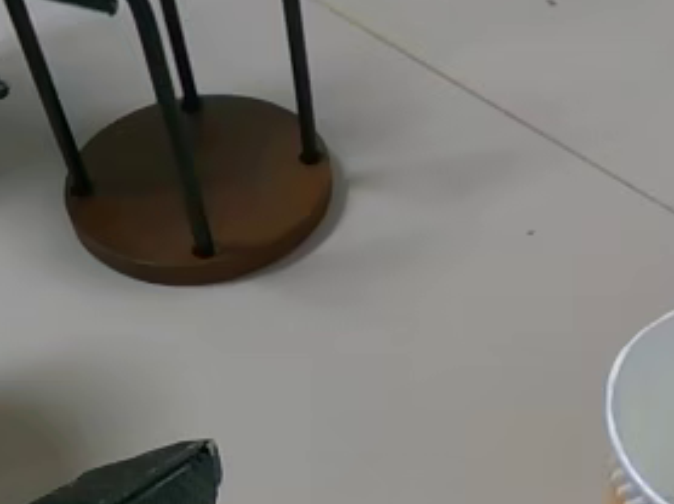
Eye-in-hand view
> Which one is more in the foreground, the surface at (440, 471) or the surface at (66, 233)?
The surface at (440, 471).
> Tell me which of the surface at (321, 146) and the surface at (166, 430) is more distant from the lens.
The surface at (321, 146).
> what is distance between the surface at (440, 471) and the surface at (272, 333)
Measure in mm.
83 mm.
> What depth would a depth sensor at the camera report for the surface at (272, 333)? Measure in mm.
344 mm.
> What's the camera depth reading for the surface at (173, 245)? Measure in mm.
365 mm.
